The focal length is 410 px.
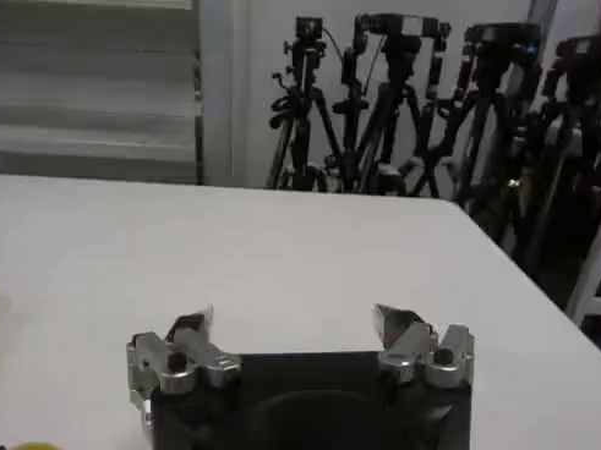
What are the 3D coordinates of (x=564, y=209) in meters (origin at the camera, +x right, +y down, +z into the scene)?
(0.779, -0.044, 1.213)

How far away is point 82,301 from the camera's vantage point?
1.148 feet

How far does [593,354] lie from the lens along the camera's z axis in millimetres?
342

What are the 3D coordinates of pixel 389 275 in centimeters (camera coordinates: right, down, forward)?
(9.3, 5.4, 42.8)

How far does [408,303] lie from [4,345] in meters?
0.34

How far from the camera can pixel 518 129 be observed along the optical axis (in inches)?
43.40

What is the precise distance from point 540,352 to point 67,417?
35.7cm

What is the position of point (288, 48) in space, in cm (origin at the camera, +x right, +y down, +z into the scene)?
(-3.5, -48.9, 113.1)

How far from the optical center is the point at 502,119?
1.20 meters

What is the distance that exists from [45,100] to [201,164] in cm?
79.3

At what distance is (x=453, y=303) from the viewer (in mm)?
392

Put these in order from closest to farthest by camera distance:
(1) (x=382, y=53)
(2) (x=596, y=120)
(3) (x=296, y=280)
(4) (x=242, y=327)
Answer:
(4) (x=242, y=327)
(3) (x=296, y=280)
(2) (x=596, y=120)
(1) (x=382, y=53)

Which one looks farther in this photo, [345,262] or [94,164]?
[94,164]

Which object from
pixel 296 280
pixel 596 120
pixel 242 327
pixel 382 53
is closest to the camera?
pixel 242 327

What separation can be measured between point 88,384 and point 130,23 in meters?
1.31

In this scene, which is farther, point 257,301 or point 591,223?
point 591,223

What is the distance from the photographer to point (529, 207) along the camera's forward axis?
1264 millimetres

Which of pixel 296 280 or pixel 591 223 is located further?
pixel 591 223

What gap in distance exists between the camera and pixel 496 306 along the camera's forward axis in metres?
0.40

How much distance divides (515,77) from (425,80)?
0.877ft

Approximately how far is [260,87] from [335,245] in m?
1.14

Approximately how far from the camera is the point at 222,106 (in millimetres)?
1193

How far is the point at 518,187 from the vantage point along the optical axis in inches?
43.11
